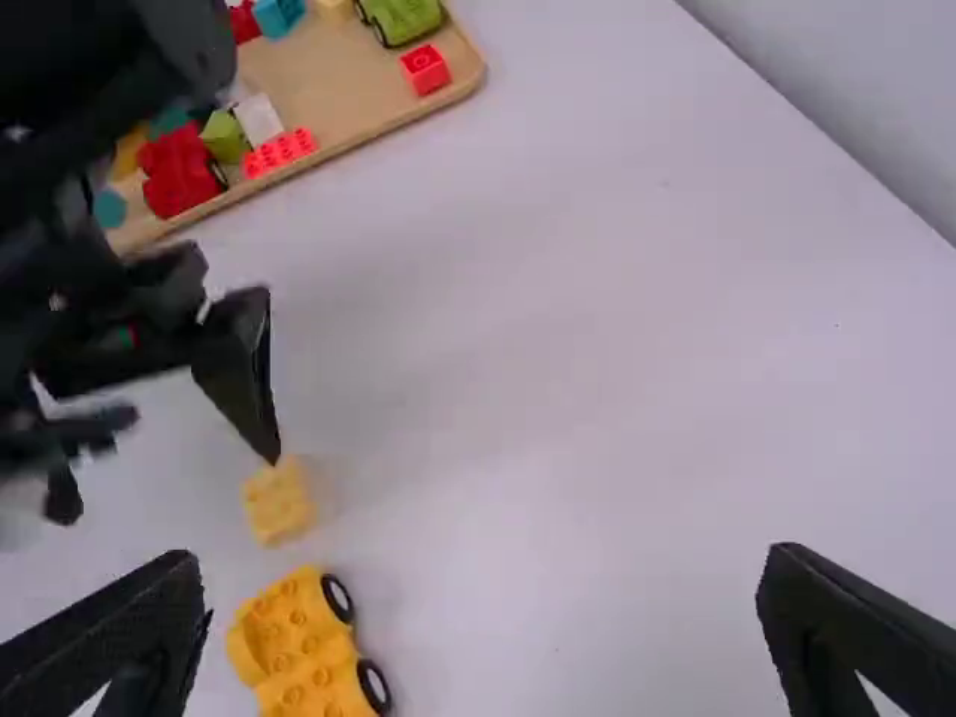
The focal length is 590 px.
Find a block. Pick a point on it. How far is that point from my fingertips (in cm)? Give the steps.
Where the fingertips would meet: pixel (484, 580), depth: about 9.5 cm
Block: pixel (426, 67), depth: about 47.8 cm
Forward = object depth - fingertip depth = 47.8 - 9.5 = 38.3 cm
Right of the fingertips: about -4.5 cm
Down from the fingertips: about -27.9 cm
Total distance = sqrt(forward^2 + right^2 + down^2) = sqrt(38.3^2 + (-4.5)^2 + (-27.9)^2) = 47.6 cm
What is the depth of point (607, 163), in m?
0.43
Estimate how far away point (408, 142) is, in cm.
47.8
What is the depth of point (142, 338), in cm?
20.4
